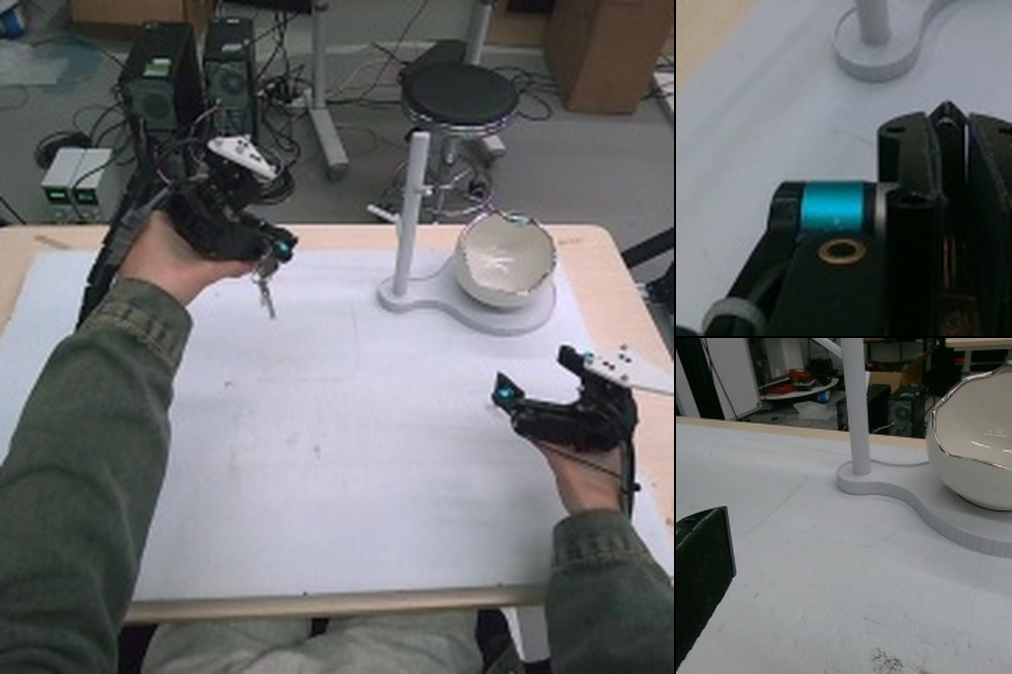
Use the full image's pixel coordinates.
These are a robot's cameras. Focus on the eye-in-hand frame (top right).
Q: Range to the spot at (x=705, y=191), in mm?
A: roughly 355 millimeters
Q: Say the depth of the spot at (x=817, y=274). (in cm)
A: roughly 6.9 centimeters
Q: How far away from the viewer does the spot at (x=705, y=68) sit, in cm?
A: roughly 39.5 centimeters
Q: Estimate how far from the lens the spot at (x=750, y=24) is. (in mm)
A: roughly 409 millimeters
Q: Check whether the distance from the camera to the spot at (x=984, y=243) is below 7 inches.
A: yes
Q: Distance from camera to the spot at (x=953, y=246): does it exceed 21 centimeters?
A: no
